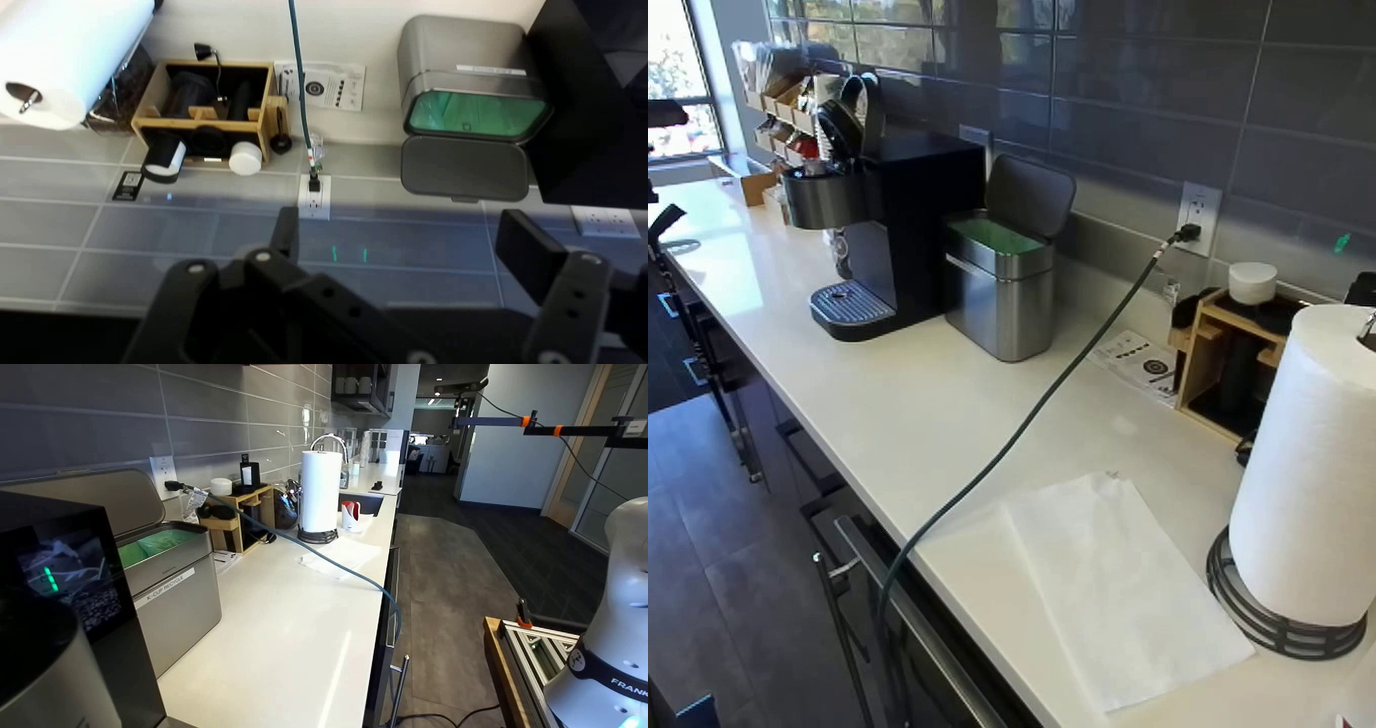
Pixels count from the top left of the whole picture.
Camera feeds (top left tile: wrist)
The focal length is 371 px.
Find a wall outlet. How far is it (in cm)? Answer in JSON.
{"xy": [315, 202], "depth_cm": 77.9}
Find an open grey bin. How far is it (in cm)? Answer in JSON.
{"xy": [466, 56], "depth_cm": 64.8}
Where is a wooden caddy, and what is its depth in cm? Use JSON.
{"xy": [203, 120], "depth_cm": 71.5}
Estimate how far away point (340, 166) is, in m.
0.831
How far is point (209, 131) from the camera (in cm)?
71.4
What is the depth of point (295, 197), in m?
0.782
